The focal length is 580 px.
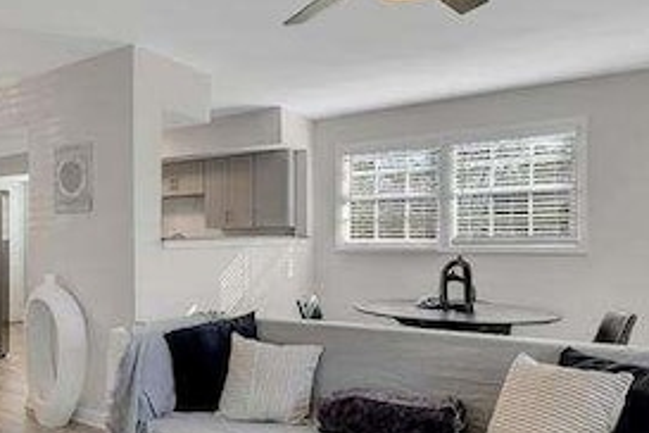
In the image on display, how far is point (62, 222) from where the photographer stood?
12.9 ft

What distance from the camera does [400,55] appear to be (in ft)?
14.6

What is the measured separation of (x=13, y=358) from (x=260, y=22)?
4.45 metres

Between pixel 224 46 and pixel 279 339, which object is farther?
pixel 224 46

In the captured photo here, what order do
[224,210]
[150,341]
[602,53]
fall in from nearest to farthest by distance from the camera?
[150,341]
[602,53]
[224,210]

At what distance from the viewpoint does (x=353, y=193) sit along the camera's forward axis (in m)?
6.44

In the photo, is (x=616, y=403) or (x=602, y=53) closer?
(x=616, y=403)

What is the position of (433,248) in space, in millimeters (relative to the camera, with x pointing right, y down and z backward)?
(910, 300, -5984)

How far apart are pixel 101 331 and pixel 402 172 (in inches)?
139

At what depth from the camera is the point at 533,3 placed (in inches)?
142

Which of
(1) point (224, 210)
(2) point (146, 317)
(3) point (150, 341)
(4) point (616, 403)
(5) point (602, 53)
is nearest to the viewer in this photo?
(4) point (616, 403)

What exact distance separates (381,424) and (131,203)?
2094 mm

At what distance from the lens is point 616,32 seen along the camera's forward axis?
4.26 m

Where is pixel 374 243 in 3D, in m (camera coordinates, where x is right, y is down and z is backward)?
(0.39, 0.27, -6.23)

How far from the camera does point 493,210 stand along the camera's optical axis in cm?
584

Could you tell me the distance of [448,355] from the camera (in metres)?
2.66

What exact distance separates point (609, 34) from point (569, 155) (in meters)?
1.45

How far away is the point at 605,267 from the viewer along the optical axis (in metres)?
5.45

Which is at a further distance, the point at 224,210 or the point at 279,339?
the point at 224,210

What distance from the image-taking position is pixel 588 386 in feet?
7.28

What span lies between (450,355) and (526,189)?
3370mm

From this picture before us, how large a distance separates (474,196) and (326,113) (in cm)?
162

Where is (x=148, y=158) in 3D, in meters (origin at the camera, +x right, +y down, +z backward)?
(-1.20, -0.39, -3.75)
